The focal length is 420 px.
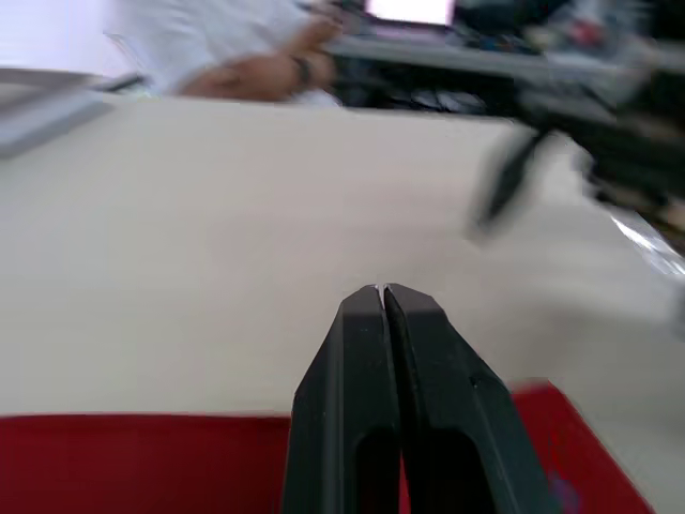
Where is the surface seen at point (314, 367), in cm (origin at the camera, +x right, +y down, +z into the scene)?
(-0.5, 1.8, 7.2)

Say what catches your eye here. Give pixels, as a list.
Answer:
- person (257, 54)
- pouch (138, 471)

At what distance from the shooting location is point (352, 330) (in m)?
0.07

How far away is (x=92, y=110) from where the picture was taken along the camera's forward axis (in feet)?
1.58

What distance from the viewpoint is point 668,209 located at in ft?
0.59

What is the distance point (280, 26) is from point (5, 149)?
0.70m

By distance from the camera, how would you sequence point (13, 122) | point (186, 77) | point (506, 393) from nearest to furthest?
point (506, 393) < point (13, 122) < point (186, 77)

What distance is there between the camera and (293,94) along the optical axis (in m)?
0.84

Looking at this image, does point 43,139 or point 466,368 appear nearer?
point 466,368

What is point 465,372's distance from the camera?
0.07 m

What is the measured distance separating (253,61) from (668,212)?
2.564 ft

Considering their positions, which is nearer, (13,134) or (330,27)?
(13,134)

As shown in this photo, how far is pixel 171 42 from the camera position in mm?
804

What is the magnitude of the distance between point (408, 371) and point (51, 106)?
1.661ft

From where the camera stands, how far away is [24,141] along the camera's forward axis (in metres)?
0.40

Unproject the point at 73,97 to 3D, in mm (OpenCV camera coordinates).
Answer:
(-294, -178, 449)

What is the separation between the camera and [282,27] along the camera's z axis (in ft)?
3.01
